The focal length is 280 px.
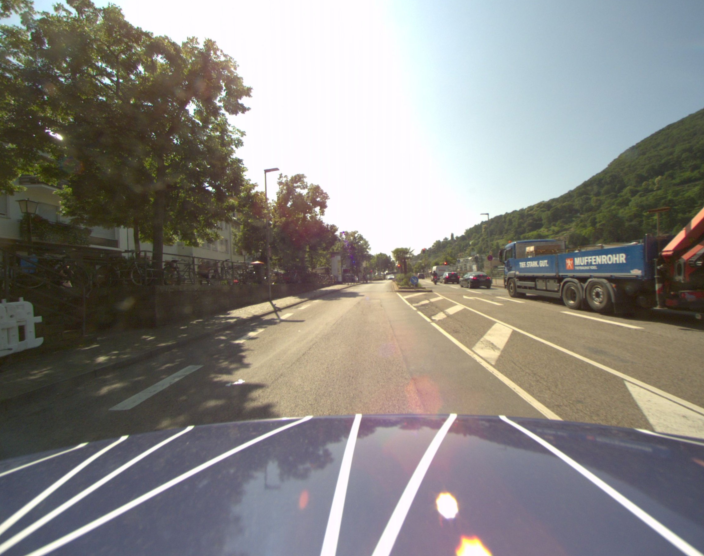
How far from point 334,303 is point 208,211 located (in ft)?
24.2

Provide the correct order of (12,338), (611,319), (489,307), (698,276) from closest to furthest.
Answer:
(12,338), (698,276), (611,319), (489,307)

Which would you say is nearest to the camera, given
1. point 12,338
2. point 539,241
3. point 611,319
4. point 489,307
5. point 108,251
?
point 12,338

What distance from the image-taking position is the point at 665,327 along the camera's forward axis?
7226 mm

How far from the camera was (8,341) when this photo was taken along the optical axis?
4738 millimetres

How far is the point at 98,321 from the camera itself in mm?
8039

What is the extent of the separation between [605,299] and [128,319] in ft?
46.2

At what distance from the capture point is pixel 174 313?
8.82 meters

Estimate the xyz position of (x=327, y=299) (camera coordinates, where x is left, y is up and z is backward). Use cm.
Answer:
(147, -130, -1743)

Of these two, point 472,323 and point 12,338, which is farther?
point 472,323

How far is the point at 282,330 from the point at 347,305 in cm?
571

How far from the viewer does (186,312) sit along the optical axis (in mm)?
9274

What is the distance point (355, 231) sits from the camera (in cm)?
4809

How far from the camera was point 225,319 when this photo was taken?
31.9 ft

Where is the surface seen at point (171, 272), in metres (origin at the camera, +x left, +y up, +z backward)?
(6.11, 0.21, -9.67)

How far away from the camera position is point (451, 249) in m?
61.2

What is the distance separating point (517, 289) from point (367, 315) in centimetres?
894

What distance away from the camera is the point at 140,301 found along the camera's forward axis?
8106mm

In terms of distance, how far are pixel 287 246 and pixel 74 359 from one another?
18025 millimetres

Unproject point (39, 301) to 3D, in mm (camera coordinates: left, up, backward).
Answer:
(7278, -553, -6754)

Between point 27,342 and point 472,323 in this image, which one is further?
point 472,323

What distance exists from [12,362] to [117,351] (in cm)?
146

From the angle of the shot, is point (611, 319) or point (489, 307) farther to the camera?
point (489, 307)
